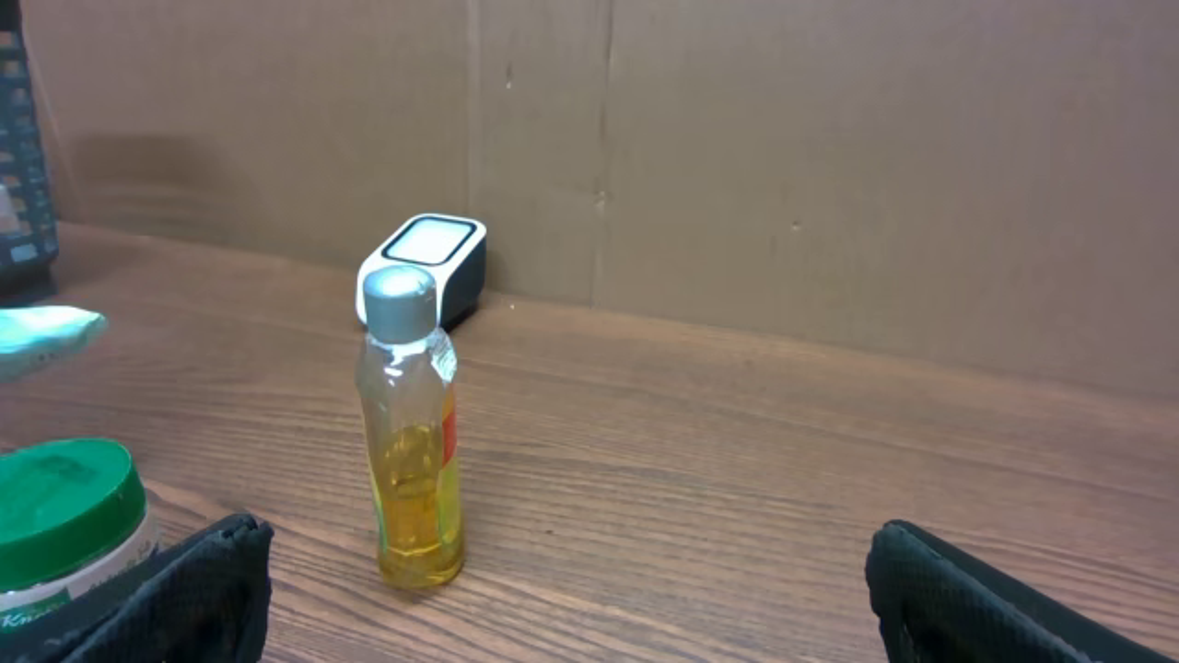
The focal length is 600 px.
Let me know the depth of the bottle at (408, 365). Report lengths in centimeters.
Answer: Around 26.3 centimeters.
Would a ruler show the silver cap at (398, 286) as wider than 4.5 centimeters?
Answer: no
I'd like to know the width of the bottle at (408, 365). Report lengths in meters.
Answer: 0.040 meters or so.
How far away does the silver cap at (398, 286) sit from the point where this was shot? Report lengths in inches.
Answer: Roughly 10.0 inches from the viewpoint.
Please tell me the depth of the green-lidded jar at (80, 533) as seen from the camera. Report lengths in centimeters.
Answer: Roughly 22.8 centimeters from the viewpoint.
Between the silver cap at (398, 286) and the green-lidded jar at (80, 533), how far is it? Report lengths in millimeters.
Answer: ~153 millimeters
